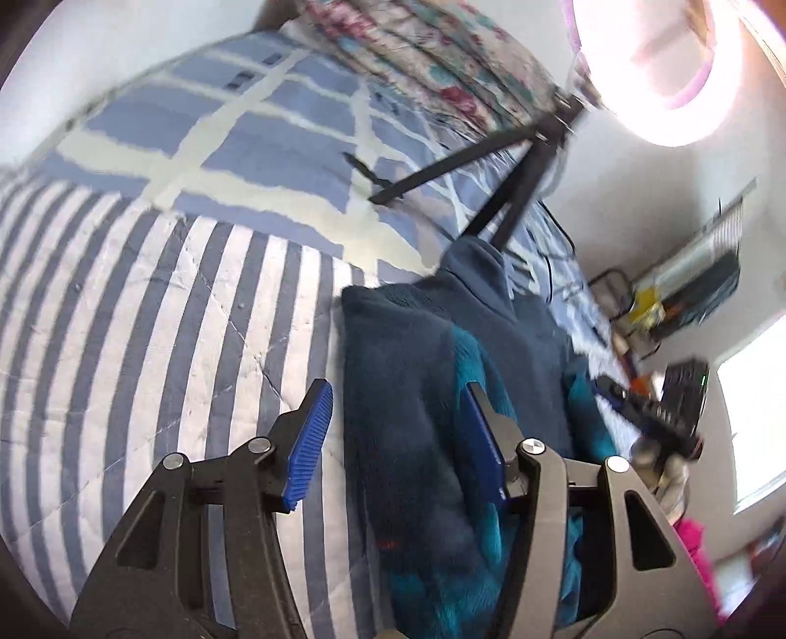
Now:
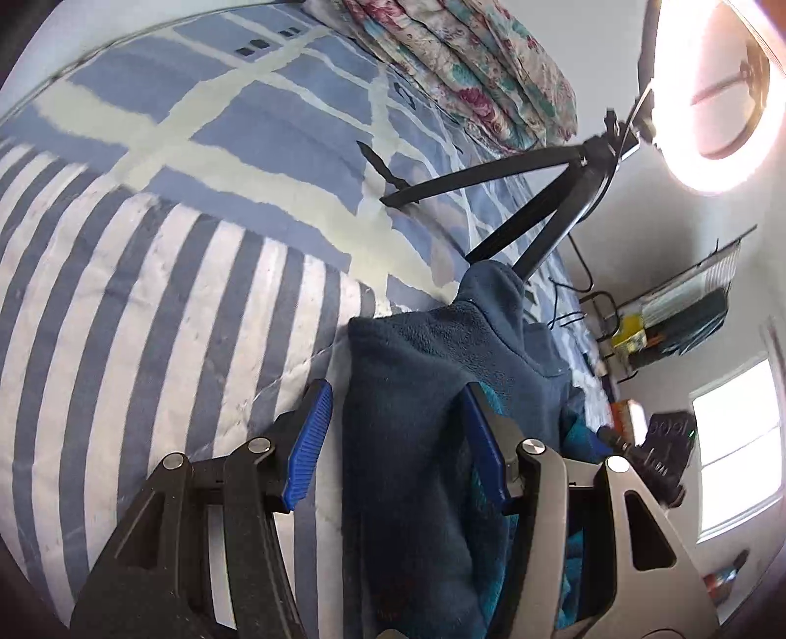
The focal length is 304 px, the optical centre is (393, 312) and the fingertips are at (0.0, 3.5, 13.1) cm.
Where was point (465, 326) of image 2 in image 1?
[446, 292]
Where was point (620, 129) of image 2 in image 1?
[565, 99]
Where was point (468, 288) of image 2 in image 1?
[445, 261]
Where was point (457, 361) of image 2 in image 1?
[442, 321]
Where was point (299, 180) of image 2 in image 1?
[294, 190]
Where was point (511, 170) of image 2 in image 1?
[474, 155]
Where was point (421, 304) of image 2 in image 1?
[408, 280]
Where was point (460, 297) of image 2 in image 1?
[439, 269]
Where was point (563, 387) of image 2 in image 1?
[561, 350]
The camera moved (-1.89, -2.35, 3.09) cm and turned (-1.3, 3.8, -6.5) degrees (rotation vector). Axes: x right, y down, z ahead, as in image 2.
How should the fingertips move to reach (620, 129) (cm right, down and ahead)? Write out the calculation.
In image 1: (565, 99)
Lens distortion: too large to triangulate
Depth ~ 14.0 cm
Right of the camera ~ 16.3 cm
Down from the camera ~ -13.2 cm
Offset = (right, down, depth) - fingertips = (16.3, -13.2, 14.0) - (0.0, 3.5, 13.1) = (16.3, -16.7, 0.9) cm
Would the fingertips close on that exact spot? no
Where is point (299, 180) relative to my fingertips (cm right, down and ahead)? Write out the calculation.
In image 1: (294, 190)
Lens distortion: too large to triangulate
Depth ~ 17.2 cm
Right of the camera ~ -5.9 cm
Down from the camera ~ -8.3 cm
Offset = (right, down, depth) - fingertips = (-5.9, -8.3, 17.2) - (0.0, 3.5, 13.1) = (-5.9, -11.8, 4.1) cm
Would the fingertips close on that exact spot? no
